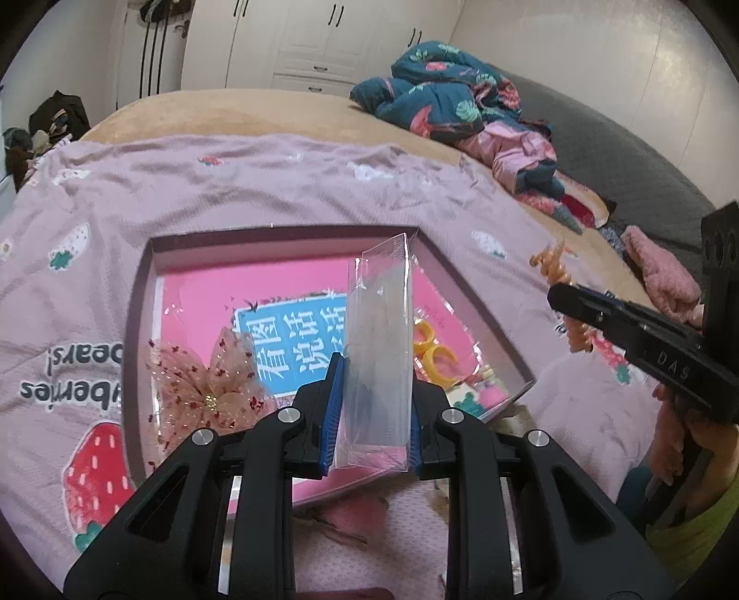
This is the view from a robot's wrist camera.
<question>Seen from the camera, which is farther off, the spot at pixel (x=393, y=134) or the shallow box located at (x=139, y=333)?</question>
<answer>The spot at pixel (x=393, y=134)</answer>
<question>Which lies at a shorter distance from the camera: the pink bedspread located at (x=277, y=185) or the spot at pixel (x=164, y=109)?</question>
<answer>The pink bedspread located at (x=277, y=185)</answer>
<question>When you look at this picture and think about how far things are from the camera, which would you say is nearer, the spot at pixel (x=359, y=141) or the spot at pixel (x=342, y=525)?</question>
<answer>The spot at pixel (x=342, y=525)</answer>
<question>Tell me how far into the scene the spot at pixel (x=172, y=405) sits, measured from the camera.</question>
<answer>4.9 in</answer>
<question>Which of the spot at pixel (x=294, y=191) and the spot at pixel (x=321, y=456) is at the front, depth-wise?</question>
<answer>The spot at pixel (x=321, y=456)</answer>
